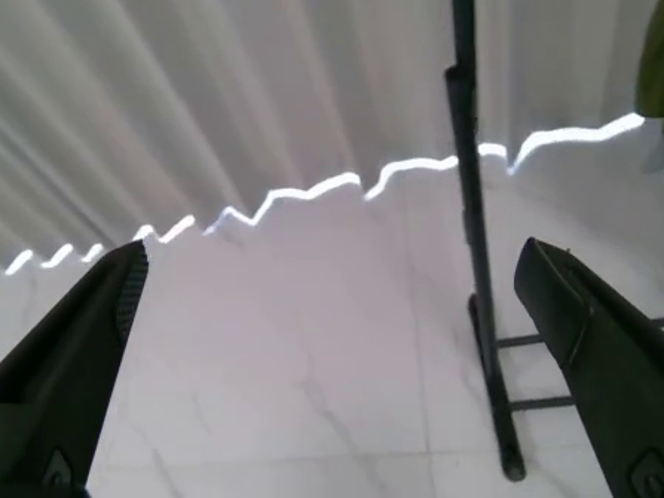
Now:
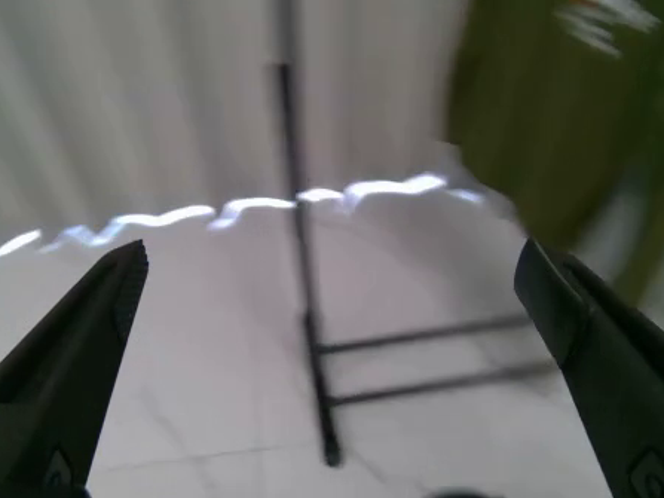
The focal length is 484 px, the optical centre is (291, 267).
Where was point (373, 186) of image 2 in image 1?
[554, 135]
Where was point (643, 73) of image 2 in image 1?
out of view
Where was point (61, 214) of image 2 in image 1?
[213, 196]
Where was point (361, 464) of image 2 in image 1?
[546, 478]
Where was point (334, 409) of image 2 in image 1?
[515, 413]
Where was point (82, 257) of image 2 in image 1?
[237, 237]
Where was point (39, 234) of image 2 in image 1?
[194, 218]
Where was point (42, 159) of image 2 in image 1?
[192, 147]
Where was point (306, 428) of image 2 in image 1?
[481, 433]
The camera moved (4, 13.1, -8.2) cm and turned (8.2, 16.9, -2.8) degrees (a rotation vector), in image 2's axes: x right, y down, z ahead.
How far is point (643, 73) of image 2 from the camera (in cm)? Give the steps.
Match in image 1: out of view, so can't triangulate
Depth by eye: about 59.5 cm
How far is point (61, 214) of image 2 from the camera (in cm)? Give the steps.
Match in image 1: (213, 196)
Lens distortion: small
Corrected for the turn = (213, 196) rotated by (-8.2, -16.9, 2.8) degrees = (58, 255)
Disparity in y = 255 - 214 = 41 px
Pixels from centre = 255 - 267 = -12 px
Depth = (focal length * move down - pixels from centre * move ahead) / disparity = (484 * 13.1 - (-12) * (-8.2)) / 41 = (6340.4 - 98.4) / 41 = 6242 / 41 = 152.2 cm
